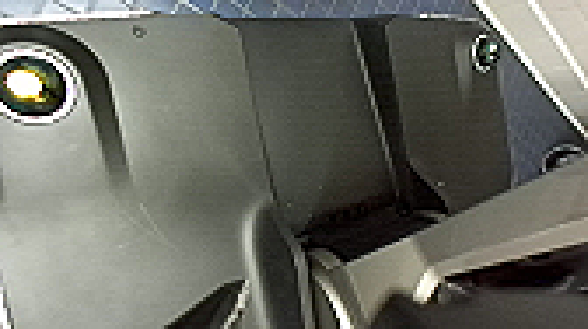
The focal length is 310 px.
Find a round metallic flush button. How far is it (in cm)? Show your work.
Location: (36, 82)
Edge pixels: (38, 50), (38, 120)
Apparent span = 120 - 50 = 70 px
Actual span: about 5.1 cm
Depth = focal length * actual span / apparent span = 310 * 5.1 / 70 = 22.6 cm
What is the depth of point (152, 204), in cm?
27.5
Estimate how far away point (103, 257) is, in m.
0.256
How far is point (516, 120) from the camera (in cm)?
104.9
